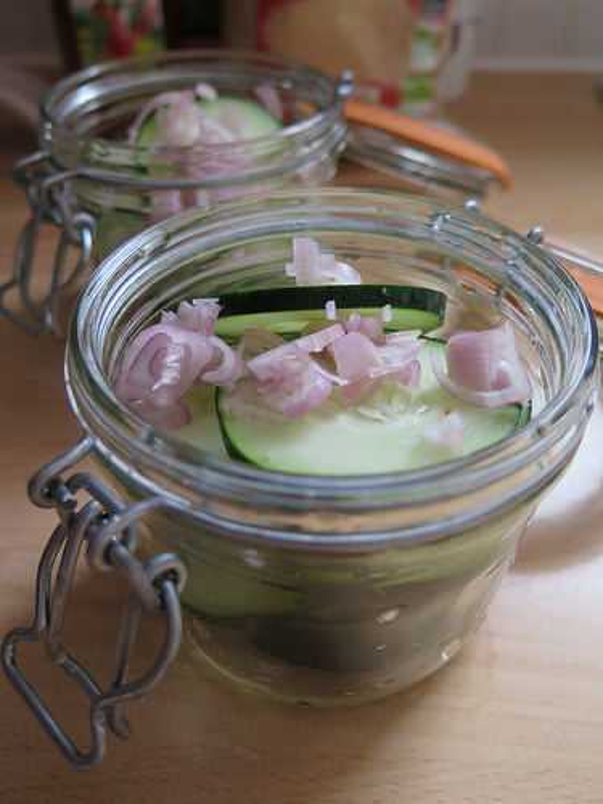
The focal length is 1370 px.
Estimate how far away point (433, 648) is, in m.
0.283
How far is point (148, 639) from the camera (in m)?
0.294
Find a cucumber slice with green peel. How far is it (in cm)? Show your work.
Location: (362, 428)
Opposite edges: (224, 441), (523, 418)
Span in pixels = √((523 − 224)² + (441 − 418)²) = 300 px
True span ≈ 5.8 cm
Distance from the camera = focal length × true span ÷ span in pixels = 1370 × 5.8 ÷ 300 = 26.5 cm
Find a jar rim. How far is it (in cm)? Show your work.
Location: (198, 68)
Opposite edges: (44, 126), (349, 90)
Span in pixels = √((349 − 44)² + (126 − 90)²) = 307 px
True span ≈ 8.7 cm
Distance from the camera = focal length × true span ÷ span in pixels = 1370 × 8.7 ÷ 307 = 38.8 cm
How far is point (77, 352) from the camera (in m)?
0.261
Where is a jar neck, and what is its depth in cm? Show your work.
Location: (185, 69)
Opposite edges: (44, 124), (340, 118)
Span in pixels = √((340 − 44)² + (124 − 118)²) = 296 px
True span ≈ 8.3 cm
Distance from the camera = focal length × true span ÷ span in pixels = 1370 × 8.3 ÷ 296 = 38.4 cm
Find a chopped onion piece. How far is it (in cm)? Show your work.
Location: (319, 266)
Opposite edges: (293, 256), (360, 282)
Span in pixels = √((360 − 293)² + (282 − 256)²) = 72 px
True span ≈ 1.6 cm
Distance from the camera = focal length × true span ÷ span in pixels = 1370 × 1.6 ÷ 72 = 30.4 cm
